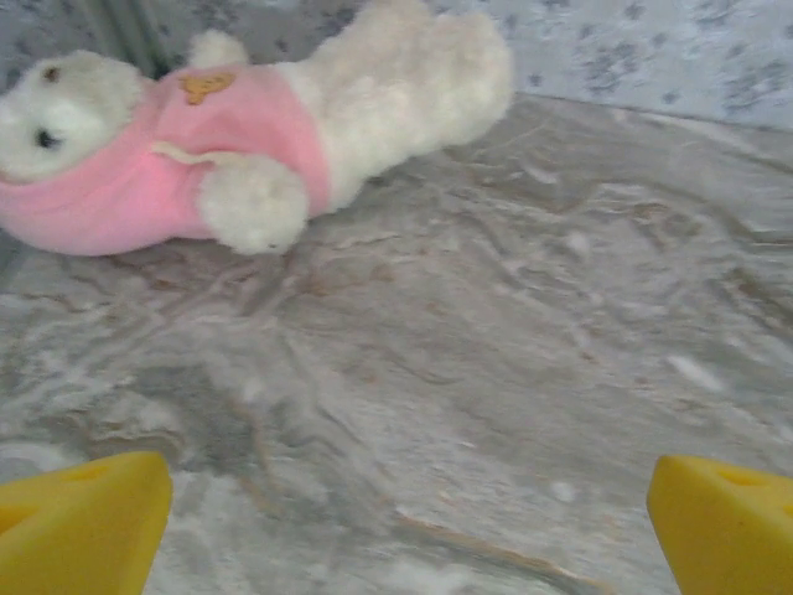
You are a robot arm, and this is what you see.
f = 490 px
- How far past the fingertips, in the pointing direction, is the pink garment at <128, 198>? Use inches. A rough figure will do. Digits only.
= 8
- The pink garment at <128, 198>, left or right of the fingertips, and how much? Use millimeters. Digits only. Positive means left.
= 155
